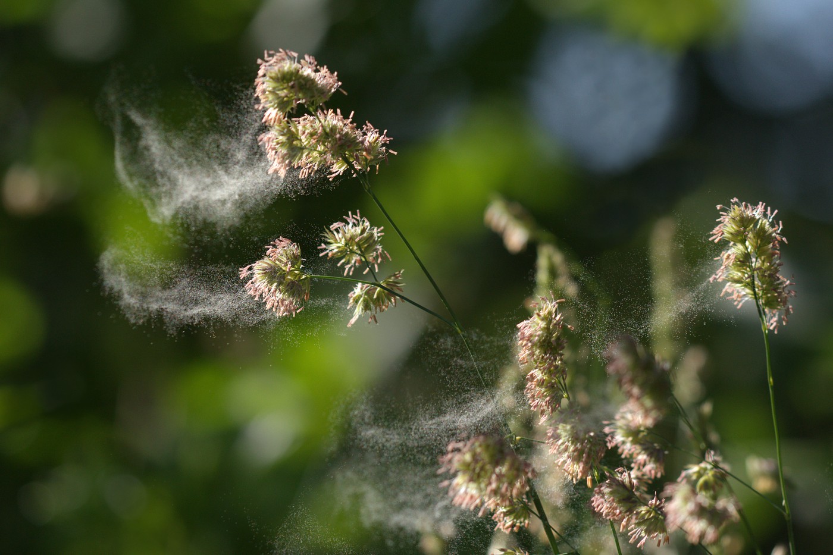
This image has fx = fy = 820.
(1) What's your best estimate of how long the cluster of florets at pixel (338,243) is? Round it.
Solution: It's 1 inch long.
(2) Could a parallel gripper set to 1 inch close around the pale green floret at pixel (754,260)?
Solution: yep
(3) What is the depth value of the cluster of florets at pixel (338,243)? Round it.
Solution: 6 inches or so.
